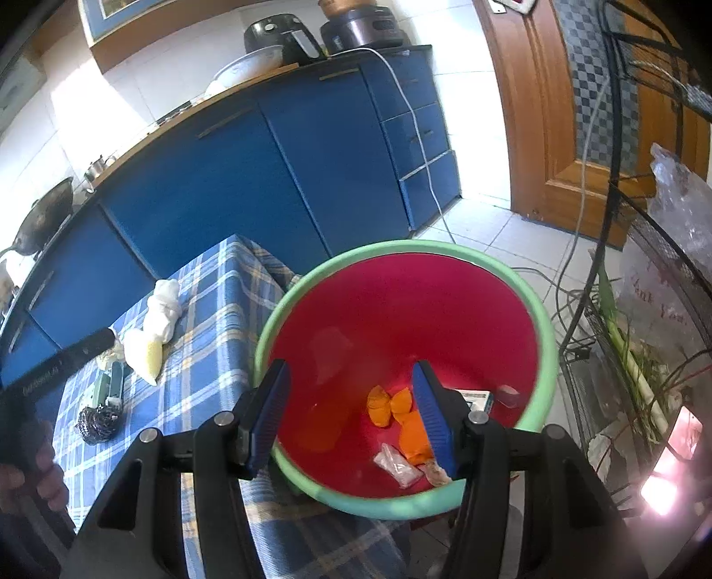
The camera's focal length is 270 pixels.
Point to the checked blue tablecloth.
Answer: (214,321)
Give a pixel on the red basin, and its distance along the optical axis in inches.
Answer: (541,321), 6 in
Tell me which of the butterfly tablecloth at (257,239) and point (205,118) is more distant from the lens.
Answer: Butterfly tablecloth not visible.
